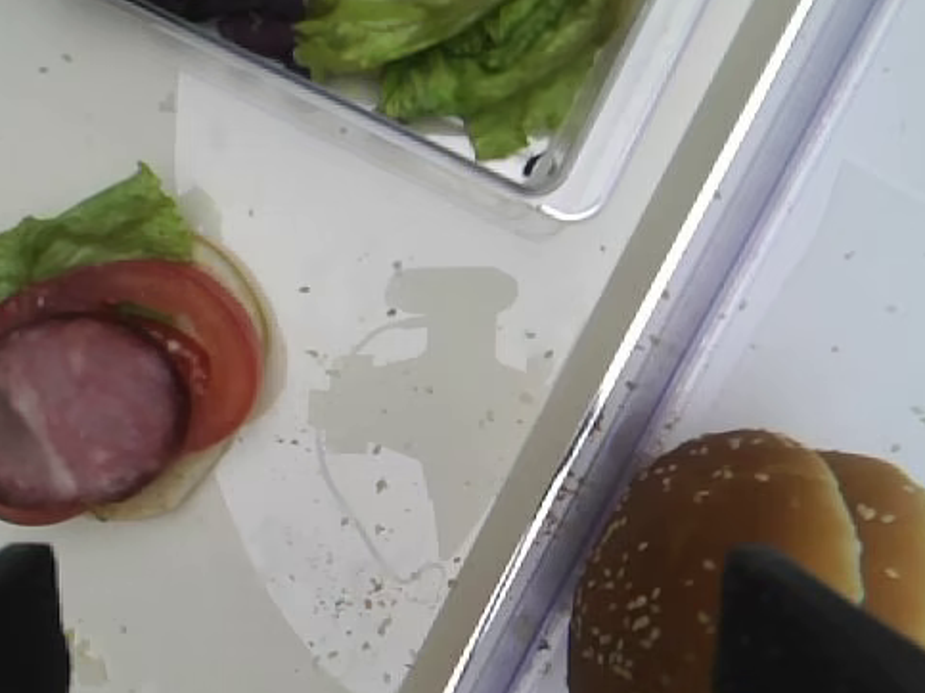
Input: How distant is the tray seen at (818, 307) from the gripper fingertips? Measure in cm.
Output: 20.3 cm
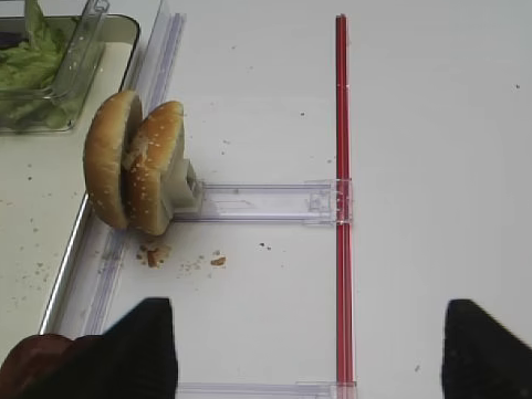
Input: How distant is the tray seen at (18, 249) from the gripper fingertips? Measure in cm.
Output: 34.5 cm
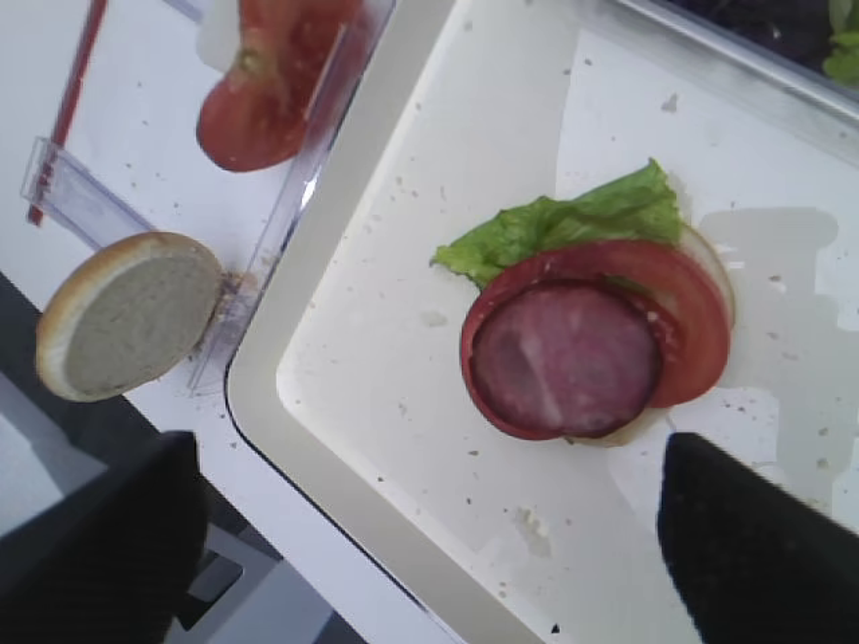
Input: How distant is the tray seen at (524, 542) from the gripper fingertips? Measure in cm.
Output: 17.1 cm
